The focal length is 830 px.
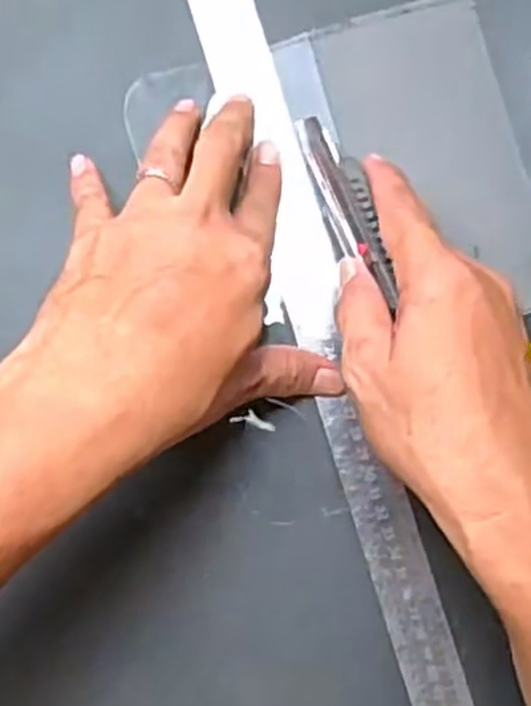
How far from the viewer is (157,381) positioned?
29.2cm

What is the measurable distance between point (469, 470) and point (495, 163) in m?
0.180

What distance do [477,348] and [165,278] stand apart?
0.118m

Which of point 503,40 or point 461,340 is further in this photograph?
point 503,40

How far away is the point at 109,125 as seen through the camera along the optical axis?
406 millimetres

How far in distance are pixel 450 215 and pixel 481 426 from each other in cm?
14.4

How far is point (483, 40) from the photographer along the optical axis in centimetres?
41.2

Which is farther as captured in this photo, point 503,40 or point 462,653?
point 503,40

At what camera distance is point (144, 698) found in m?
0.382

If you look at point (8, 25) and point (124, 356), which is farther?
point (8, 25)

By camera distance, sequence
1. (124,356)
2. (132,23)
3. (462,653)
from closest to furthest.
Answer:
1. (124,356)
2. (462,653)
3. (132,23)

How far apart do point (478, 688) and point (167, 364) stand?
21.9 centimetres

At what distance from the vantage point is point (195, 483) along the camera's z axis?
390 millimetres

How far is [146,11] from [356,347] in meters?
0.201

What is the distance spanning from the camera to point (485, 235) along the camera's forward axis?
400 mm

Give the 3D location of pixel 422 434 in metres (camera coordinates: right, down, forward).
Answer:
(0.058, 0.031, 0.299)

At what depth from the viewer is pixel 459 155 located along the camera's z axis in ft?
1.332

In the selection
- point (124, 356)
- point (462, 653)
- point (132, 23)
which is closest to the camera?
point (124, 356)

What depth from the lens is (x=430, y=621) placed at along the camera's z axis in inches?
14.81

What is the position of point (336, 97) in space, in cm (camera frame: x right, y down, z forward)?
(3.5, -12.0, 40.8)

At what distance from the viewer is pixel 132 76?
0.410m

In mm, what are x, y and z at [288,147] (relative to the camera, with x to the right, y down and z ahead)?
(12, -95, 401)

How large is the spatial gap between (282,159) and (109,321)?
145 mm
